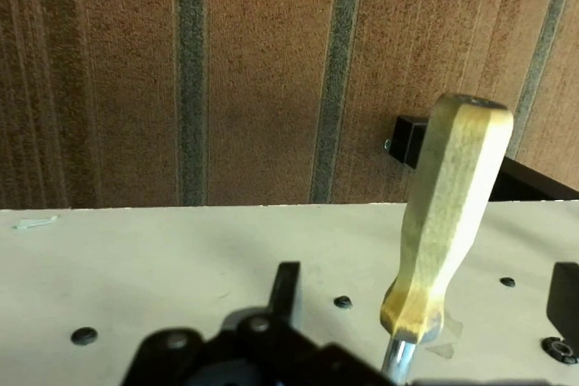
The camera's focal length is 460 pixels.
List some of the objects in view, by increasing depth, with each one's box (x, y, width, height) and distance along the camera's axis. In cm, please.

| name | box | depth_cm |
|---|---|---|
| wooden handle screwdriver | [380, 94, 133, 290] | 19.1 |
| black round nut | [70, 327, 28, 19] | 26.9 |

